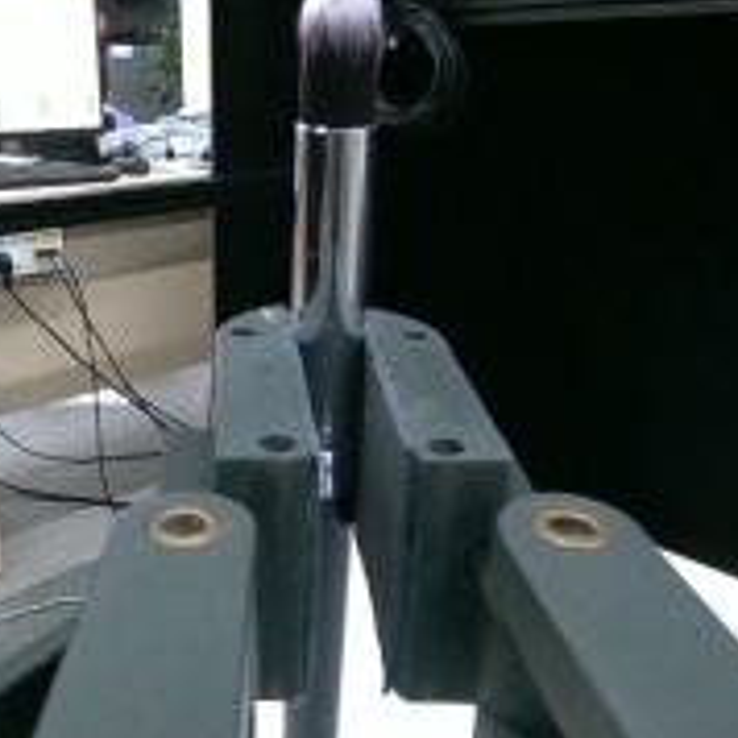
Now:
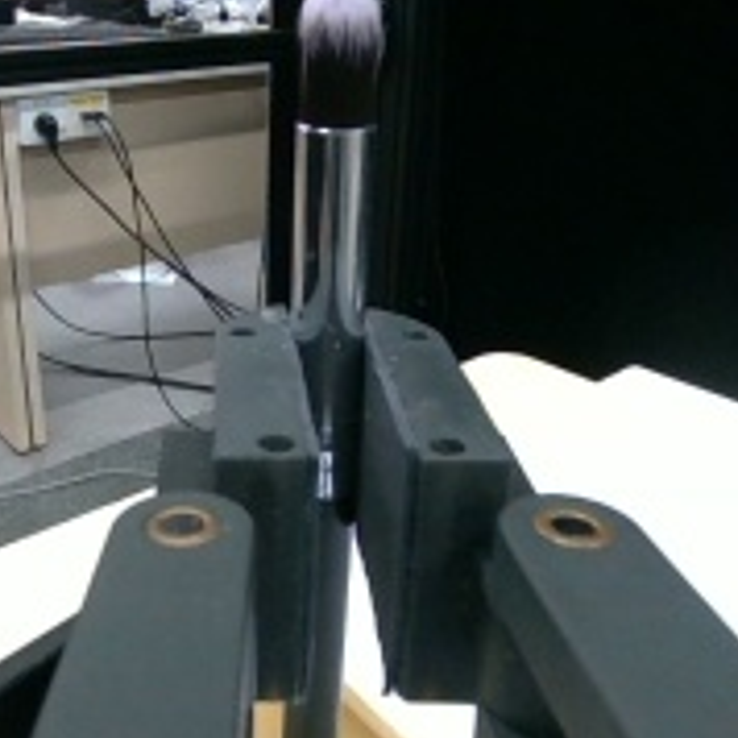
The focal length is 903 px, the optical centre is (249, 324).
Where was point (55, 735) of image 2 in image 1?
on the gripper
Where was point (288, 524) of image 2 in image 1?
on the gripper
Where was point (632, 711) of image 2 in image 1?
on the gripper
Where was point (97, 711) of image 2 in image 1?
on the gripper
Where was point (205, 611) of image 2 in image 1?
on the gripper
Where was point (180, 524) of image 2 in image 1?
on the gripper
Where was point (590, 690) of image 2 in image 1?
on the gripper
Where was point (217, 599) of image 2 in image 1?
on the gripper
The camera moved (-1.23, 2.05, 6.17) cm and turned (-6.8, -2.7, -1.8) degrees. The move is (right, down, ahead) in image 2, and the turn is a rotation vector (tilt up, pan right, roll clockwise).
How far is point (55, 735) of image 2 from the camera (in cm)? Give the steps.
In image 1: it moves with the camera, so can't triangulate
Depth ≈ 5.5 cm
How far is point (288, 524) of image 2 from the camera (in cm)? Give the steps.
In image 1: it moves with the camera, so can't triangulate
Depth ≈ 8.6 cm
